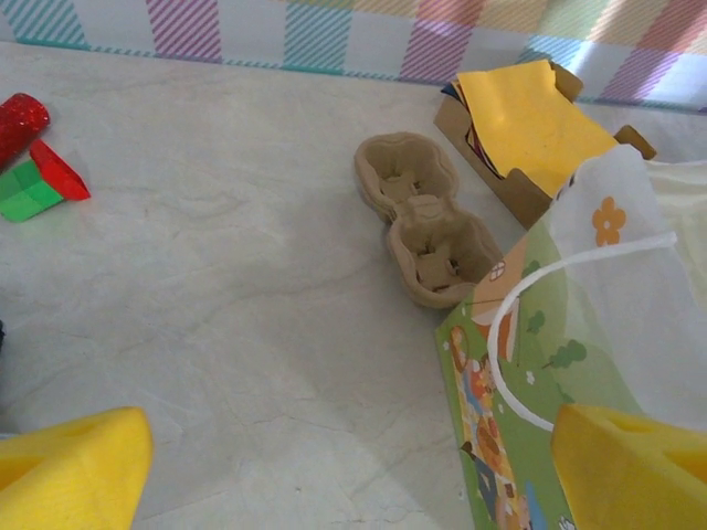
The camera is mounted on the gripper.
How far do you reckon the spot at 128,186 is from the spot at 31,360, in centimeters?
roughly 19.8 cm
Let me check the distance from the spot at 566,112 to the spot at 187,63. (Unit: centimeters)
That's roughly 53.0 cm.
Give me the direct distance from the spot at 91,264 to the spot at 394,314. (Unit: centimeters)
~29.8 cm
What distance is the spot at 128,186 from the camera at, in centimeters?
Approximately 46.4 cm.
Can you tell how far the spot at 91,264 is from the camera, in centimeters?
Depth: 41.1 cm.
